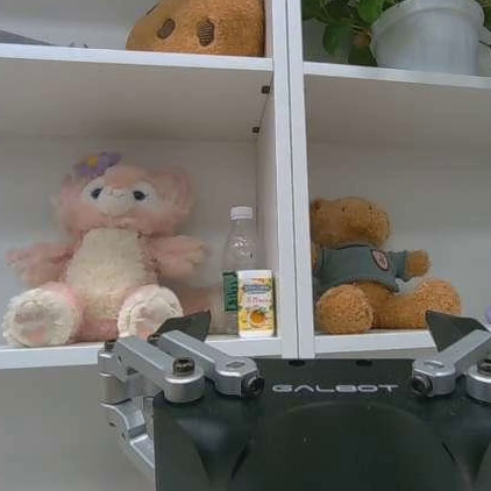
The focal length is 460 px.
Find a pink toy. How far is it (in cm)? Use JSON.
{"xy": [94, 292], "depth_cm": 56.4}
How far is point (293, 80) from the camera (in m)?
0.584
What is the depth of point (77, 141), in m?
0.744
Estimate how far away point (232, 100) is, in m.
0.648
